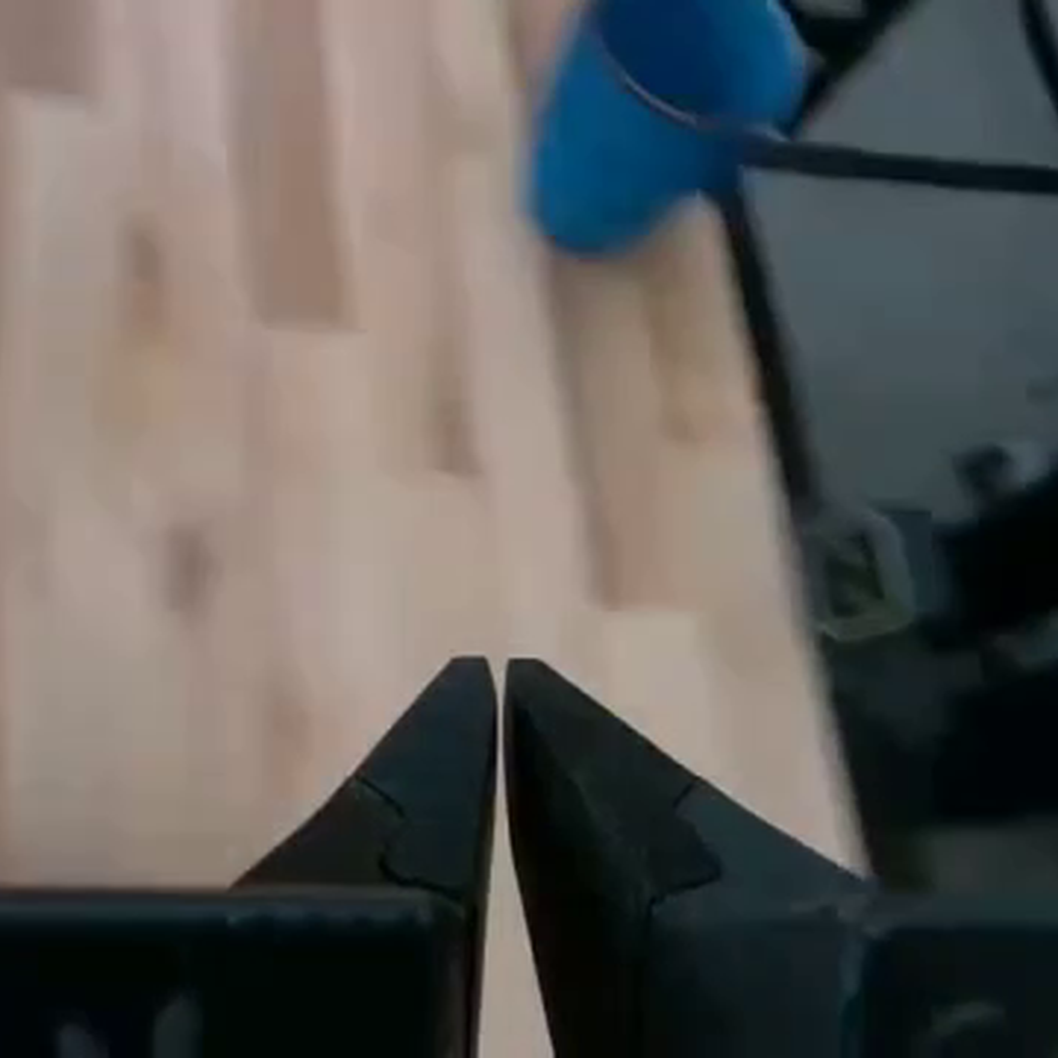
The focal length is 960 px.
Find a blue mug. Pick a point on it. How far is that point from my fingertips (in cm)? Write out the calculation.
Where the fingertips would meet: pixel (509, 704), depth ≈ 11.0 cm
Blue mug: pixel (680, 69), depth ≈ 37.5 cm
Forward = object depth - fingertip depth = 37.5 - 11.0 = 26.5 cm
Right of the fingertips ≈ 9.3 cm
Down from the fingertips ≈ -20.4 cm
Straight-line distance = sqrt(forward^2 + right^2 + down^2) = sqrt(26.5^2 + 9.3^2 + (-20.4)^2) = 34.7 cm
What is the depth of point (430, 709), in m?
0.087
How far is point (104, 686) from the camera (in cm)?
32.1
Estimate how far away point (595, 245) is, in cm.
41.6
